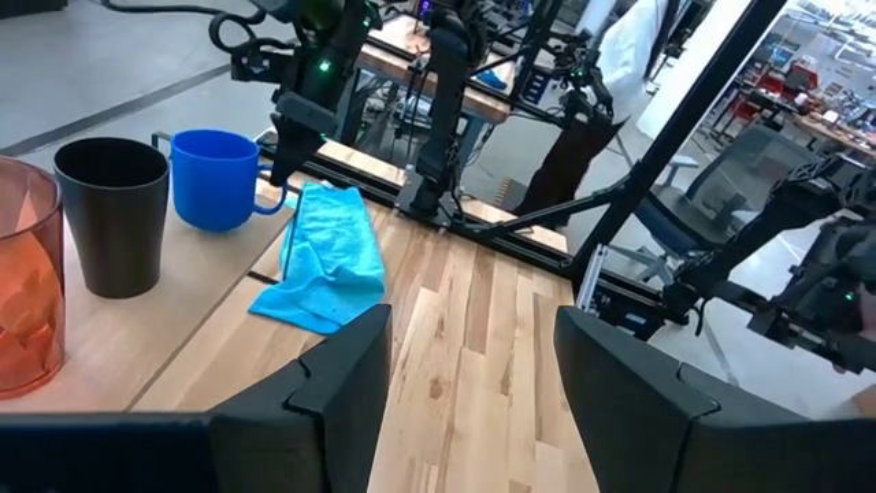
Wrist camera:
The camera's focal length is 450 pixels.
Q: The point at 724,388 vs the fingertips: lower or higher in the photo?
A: lower
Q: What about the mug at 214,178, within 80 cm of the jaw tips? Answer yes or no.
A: yes
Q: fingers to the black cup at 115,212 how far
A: roughly 35.4 cm
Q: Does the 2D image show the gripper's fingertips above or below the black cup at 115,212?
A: below
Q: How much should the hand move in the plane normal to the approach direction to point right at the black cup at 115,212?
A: 26.4 cm to the left / 3.4 cm down
